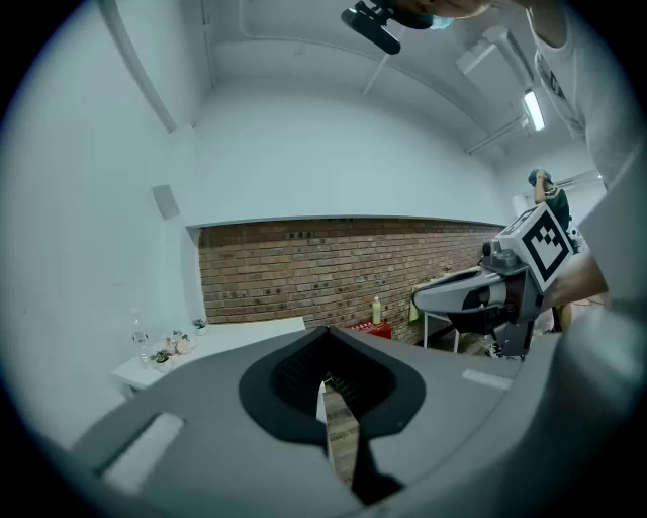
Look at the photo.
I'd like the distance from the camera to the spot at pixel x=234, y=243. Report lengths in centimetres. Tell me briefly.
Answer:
Along the camera's viewing axis, the spot at pixel x=234, y=243 is 102.5 cm out.
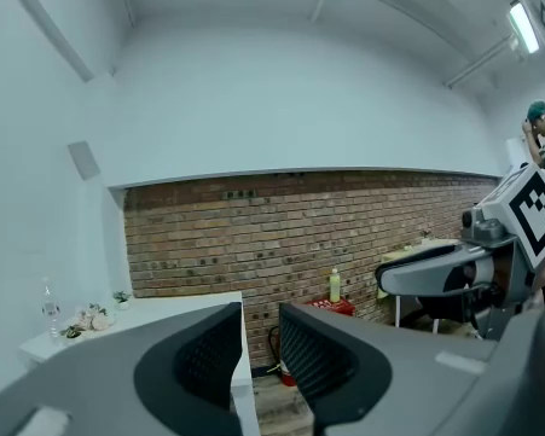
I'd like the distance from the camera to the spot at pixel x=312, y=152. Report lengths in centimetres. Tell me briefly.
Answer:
Along the camera's viewing axis, the spot at pixel x=312, y=152 is 114.2 cm out.
